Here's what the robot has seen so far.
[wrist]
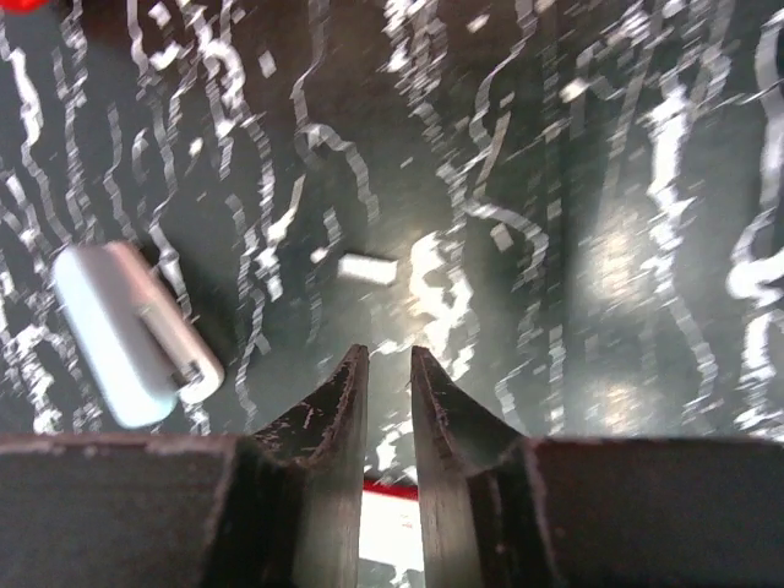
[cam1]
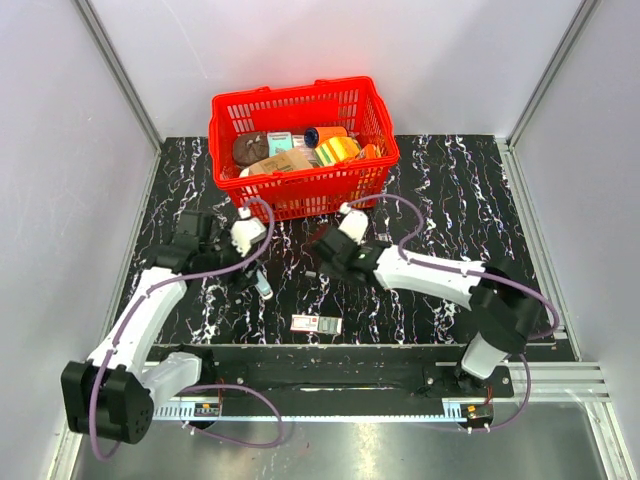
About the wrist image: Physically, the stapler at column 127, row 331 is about 9.7 centimeters in length.
